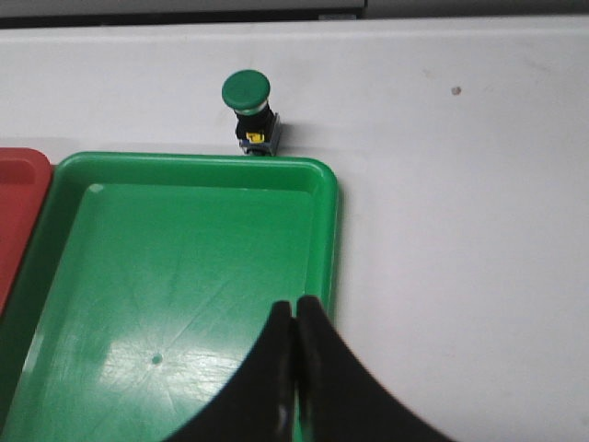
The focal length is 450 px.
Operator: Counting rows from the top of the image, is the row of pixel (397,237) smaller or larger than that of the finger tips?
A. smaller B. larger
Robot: A.
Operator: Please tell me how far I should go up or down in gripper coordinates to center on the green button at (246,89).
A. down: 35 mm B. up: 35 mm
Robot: B.
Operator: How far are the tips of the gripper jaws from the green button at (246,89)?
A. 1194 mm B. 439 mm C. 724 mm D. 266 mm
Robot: D.
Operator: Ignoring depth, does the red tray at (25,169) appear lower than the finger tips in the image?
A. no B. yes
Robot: A.
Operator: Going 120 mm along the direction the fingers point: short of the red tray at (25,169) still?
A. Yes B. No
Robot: A.
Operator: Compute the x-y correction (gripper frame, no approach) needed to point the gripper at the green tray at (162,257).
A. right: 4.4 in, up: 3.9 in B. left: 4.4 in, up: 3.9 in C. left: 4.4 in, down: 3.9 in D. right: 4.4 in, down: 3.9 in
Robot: C.
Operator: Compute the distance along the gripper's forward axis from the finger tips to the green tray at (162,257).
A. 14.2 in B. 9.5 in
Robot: B.
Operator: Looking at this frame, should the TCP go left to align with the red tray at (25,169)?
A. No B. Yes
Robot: B.
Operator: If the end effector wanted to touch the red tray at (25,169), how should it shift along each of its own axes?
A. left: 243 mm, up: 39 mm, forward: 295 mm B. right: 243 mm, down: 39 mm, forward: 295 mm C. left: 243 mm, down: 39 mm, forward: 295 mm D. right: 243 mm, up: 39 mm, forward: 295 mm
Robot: C.
